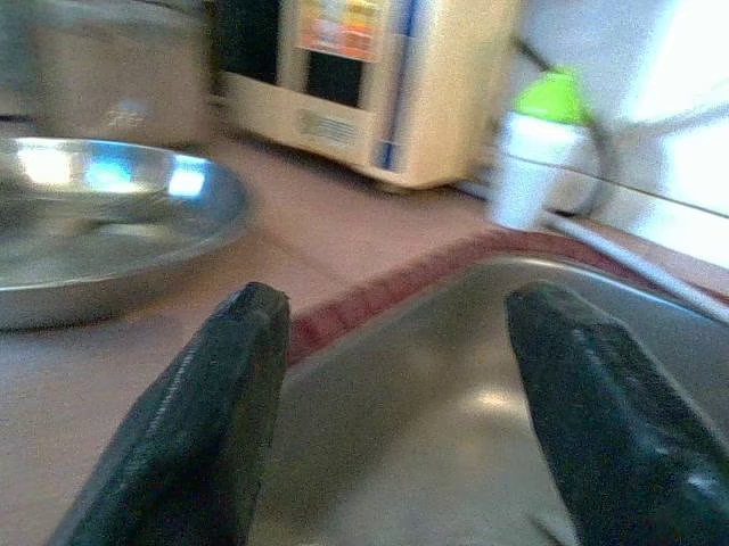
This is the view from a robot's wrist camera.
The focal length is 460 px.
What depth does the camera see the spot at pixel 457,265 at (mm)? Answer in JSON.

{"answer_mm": 298}

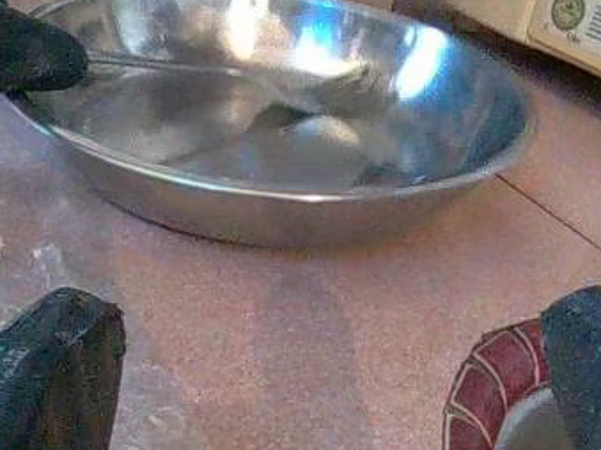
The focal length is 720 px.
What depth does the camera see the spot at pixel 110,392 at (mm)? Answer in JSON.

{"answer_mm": 94}

